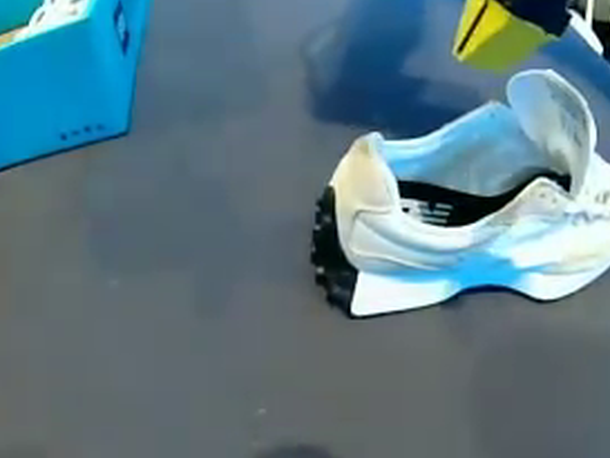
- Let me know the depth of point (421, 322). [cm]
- About 32.8 cm from the camera.
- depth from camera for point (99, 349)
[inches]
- Somewhere near 12.4 in.
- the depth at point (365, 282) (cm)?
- It's roughly 31.0 cm from the lens.
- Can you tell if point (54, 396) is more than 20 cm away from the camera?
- yes
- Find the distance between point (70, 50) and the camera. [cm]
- 35.3 cm, roughly.
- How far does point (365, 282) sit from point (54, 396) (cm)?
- They're about 23.8 cm apart.
